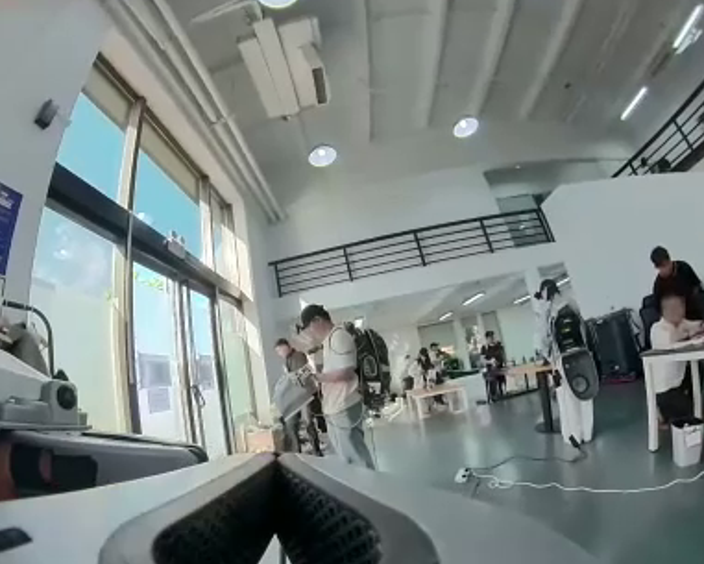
The real-world distance between point (178,230) and point (359,389) is approximately 9.4 ft.
The estimated depth of point (497,161) from the camera is 21.6 ft.
The distance from the camera to point (394,452) is 10.7 ft.
From where the picture was taken, point (178,230) is about 10.1 ft away.
With point (209,115) set to zero depth, point (529,311) sits at 15.1 ft.
Point (359,389) has a depth from the camera of 6.6 ft.
The z-distance from the camera to point (239,204) is 16.3 ft.
